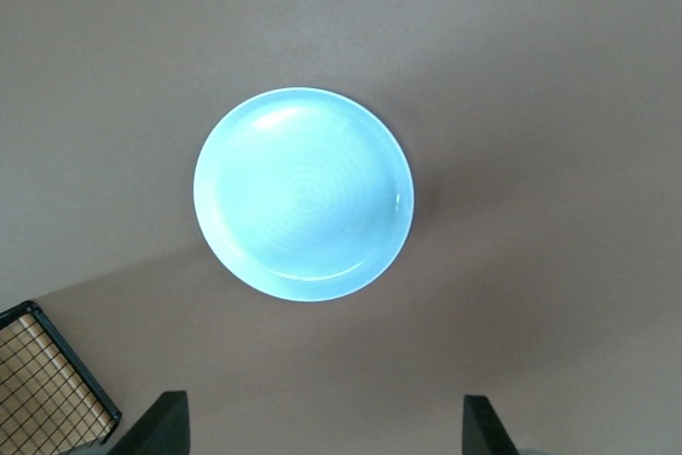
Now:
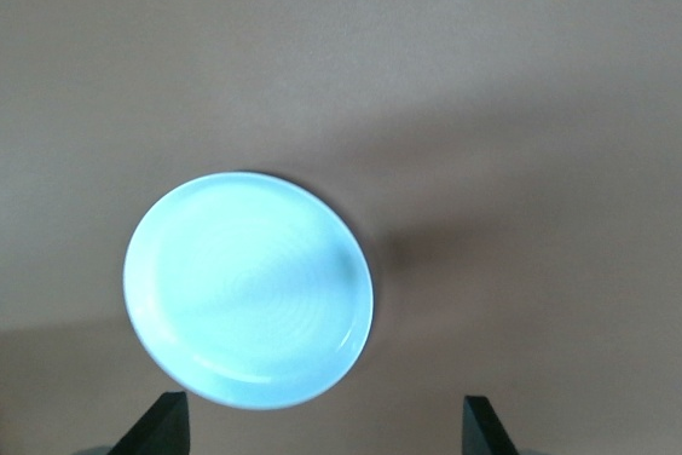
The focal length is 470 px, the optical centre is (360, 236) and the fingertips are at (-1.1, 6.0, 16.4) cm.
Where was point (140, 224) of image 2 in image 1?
[203, 149]
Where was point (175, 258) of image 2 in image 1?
[237, 177]
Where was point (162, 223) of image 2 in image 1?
[223, 145]
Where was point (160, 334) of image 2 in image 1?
[232, 249]
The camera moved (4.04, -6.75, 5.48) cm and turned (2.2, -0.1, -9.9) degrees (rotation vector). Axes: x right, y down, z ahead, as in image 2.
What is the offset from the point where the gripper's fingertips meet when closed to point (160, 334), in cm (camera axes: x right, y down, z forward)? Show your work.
In image 1: (232, 249)
Lens distortion: small
Without the rotation = (232, 249) rotated by (-2.2, 0.1, 9.9) degrees = (231, 245)
Shift in y = 245 - 334 = -89 px
Pixels from centre = 245 - 236 = 9 px
Depth = (focal length × move down - pixels from centre × move ahead) / shift = (470 × (-6.75) - 9 × 5.48) / (-89) = (-3172.5 - 49.32) / (-89) = -3221.82 / (-89) = 36.2 cm
Right of the camera ≈ -15.6 cm
Down from the camera ≈ 7.6 cm
Offset = (right, down, depth) - fingertips = (-15.6, 7.6, 36.2) - (-1.1, 6.0, 16.4) = (-14.5, 1.6, 19.8) cm
Would the fingertips close on that exact spot? no
